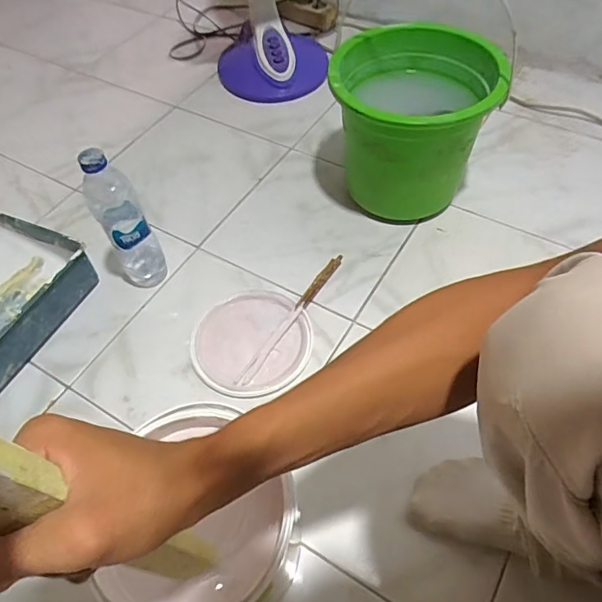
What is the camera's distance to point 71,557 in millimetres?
197

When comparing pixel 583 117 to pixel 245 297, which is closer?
pixel 245 297

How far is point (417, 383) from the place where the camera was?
301mm

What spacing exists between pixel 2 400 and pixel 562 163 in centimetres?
103.9

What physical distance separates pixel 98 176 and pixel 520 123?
2.727ft

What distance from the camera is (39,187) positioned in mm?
963

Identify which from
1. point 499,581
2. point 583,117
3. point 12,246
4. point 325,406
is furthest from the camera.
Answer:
point 583,117

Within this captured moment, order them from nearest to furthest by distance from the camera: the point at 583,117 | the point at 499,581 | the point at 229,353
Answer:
the point at 499,581
the point at 229,353
the point at 583,117

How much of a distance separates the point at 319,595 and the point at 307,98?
94.9 centimetres

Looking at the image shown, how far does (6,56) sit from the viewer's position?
1161 millimetres

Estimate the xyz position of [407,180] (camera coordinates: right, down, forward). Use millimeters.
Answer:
(168, -190, 768)

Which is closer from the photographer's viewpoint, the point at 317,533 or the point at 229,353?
the point at 317,533

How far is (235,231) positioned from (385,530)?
53.8cm

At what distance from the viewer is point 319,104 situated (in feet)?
3.388

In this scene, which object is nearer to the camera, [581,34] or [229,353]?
[229,353]

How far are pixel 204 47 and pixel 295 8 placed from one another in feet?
0.836

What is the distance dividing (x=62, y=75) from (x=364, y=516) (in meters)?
1.216

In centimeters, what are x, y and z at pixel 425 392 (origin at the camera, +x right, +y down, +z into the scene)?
(7.9, 5.8, 30.4)

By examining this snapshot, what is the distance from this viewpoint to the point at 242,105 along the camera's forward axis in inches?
43.05

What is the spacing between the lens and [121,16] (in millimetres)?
1416

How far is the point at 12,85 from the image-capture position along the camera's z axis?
116.5 cm

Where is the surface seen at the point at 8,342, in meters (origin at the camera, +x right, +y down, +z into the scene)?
(-0.408, 0.058, 0.677)

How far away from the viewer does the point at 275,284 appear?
2.582 ft
